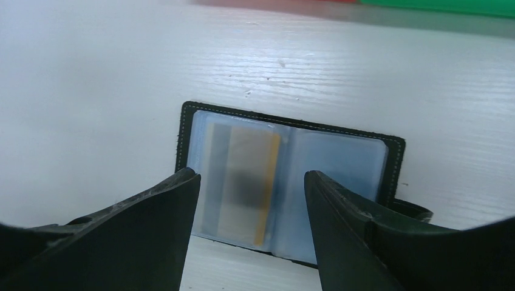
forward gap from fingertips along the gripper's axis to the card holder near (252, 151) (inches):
1.4
